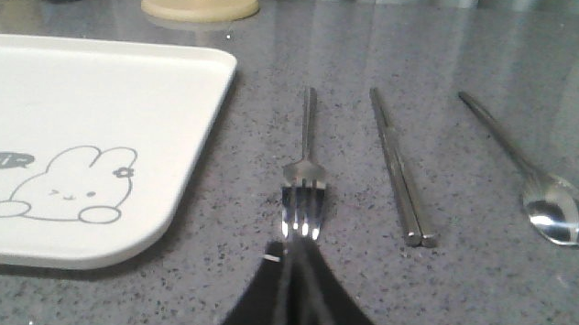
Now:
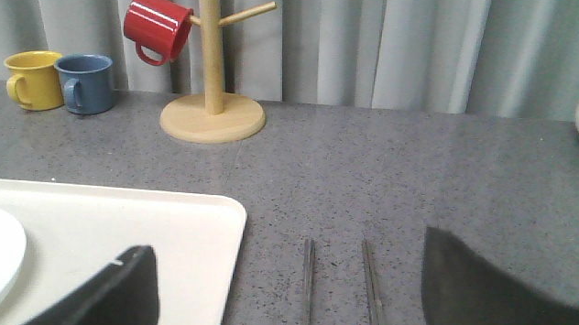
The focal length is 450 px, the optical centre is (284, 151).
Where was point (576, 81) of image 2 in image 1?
out of view
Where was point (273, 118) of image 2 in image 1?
[267, 8]
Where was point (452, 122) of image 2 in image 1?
[464, 13]
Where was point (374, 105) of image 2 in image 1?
[378, 1]
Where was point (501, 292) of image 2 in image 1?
on the gripper
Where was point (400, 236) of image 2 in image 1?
[414, 87]
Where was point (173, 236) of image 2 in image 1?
[152, 81]
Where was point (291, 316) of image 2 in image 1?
[290, 141]
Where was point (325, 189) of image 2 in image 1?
[327, 54]
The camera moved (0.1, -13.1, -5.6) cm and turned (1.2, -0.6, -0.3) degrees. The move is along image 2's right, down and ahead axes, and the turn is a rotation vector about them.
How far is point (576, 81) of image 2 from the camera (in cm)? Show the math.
Match in image 1: out of view, so can't triangulate
Depth by eye ≈ 67.5 cm
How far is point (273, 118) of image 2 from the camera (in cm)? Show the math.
Match in image 1: (267, 8)
Lens distortion: small
Corrected for the turn = (267, 8) rotated by (-1.2, 0.6, 0.3) degrees = (273, 18)
Parallax in y = 18 − 118 = -100 px
Pixels from centre = 18 − 151 = -133 px
Depth = (focal length × move down − pixels from centre × move ahead) / parallax = (450 × (-13.1) − (-133) × (-5.6)) / (-100) = (-5895 − 744.8) / (-100) = -6639.8 / (-100) = 66.4 cm
